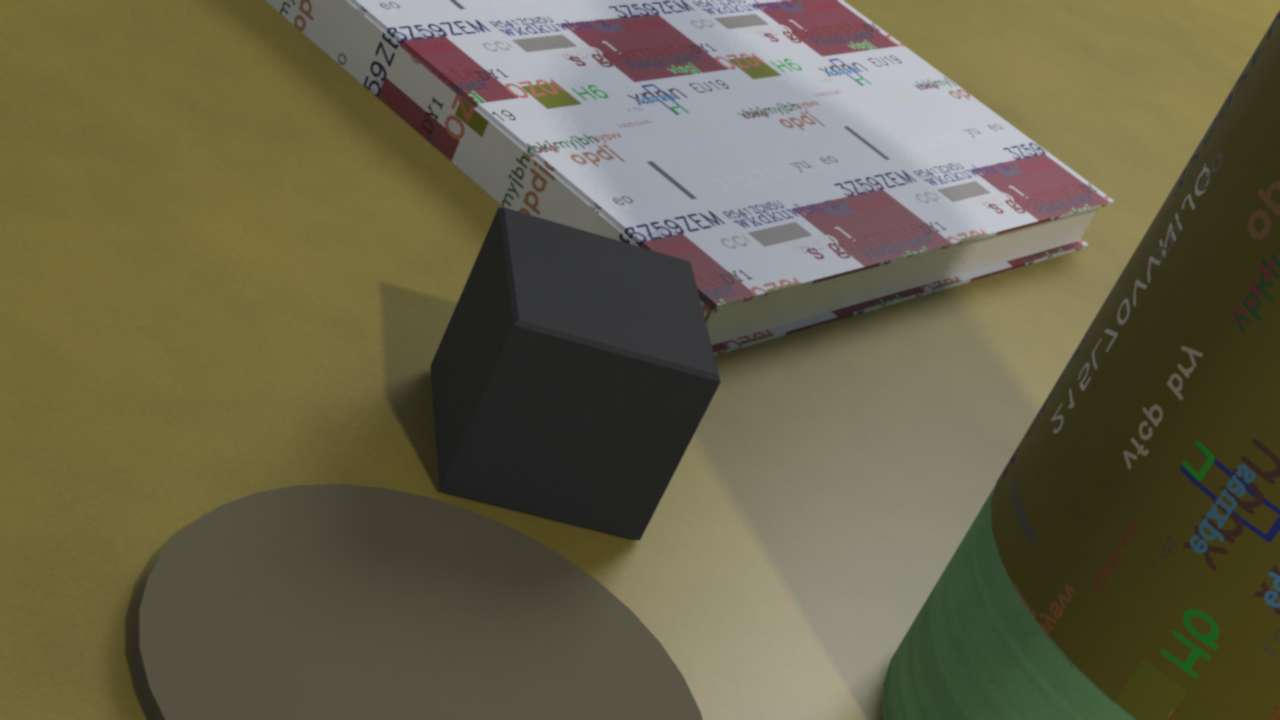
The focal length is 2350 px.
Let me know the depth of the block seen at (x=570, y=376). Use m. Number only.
0.377
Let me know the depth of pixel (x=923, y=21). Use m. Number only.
0.662
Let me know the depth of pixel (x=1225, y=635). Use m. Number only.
0.329
